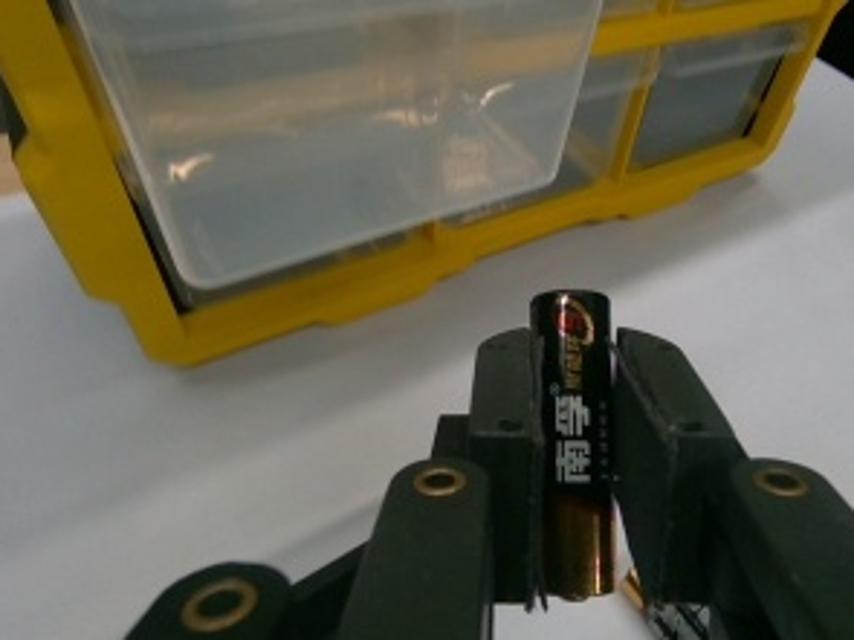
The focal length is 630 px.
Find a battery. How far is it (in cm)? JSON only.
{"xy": [571, 311], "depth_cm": 9.7}
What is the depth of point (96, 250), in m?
0.210
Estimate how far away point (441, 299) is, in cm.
32.4
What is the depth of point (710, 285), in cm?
35.8
